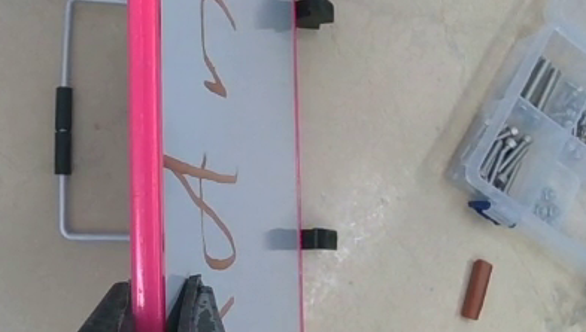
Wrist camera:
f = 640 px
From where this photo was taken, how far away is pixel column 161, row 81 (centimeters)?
approx. 12.7cm
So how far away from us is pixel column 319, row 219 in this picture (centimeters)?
approx. 44.0cm
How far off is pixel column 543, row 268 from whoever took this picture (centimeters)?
approx. 49.9cm
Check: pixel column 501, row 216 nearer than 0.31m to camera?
no
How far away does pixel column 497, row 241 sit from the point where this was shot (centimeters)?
approx. 48.8cm
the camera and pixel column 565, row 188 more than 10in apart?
yes
